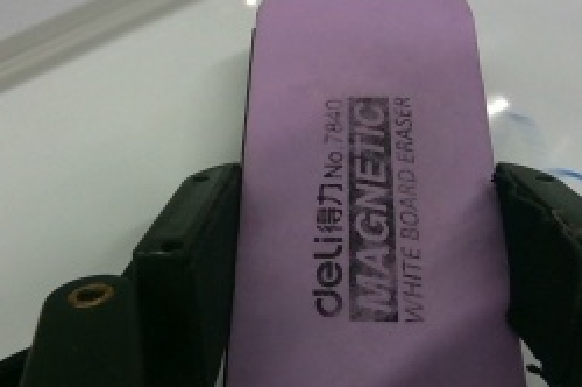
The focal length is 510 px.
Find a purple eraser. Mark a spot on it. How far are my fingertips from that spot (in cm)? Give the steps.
Where the fingertips would meet: pixel (362, 220), depth ≈ 11.4 cm
Purple eraser: pixel (375, 371), depth ≈ 7.8 cm
Ahead = object depth - fingertip depth = 7.8 - 11.4 = -3.6 cm
Right of the fingertips ≈ -0.1 cm
Down from the fingertips ≈ 2.1 cm
Distance = √(ahead² + right² + down²) = √((-3.6)² + (-0.1)² + 2.1²) = 4.2 cm
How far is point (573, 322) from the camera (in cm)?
6.8
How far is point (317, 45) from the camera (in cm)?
10.1
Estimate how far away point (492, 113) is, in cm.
13.7
